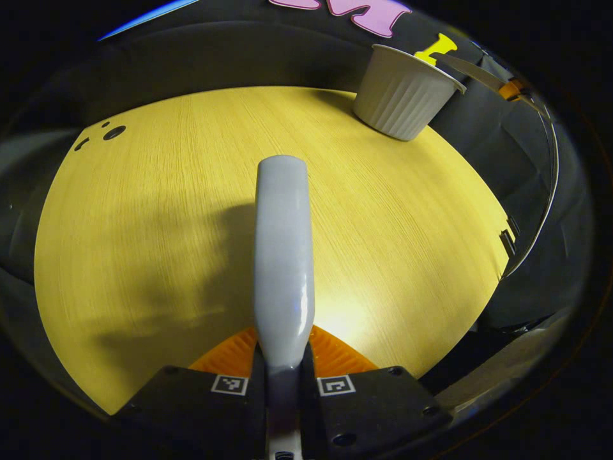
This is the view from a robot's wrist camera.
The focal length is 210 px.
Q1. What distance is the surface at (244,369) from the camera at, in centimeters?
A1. ~7.6 cm

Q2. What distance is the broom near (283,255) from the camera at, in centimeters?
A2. ~10.4 cm

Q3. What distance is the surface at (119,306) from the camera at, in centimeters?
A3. ~11.2 cm

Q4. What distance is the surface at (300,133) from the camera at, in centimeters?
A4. ~25.6 cm

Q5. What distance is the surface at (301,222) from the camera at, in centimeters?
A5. ~11.4 cm

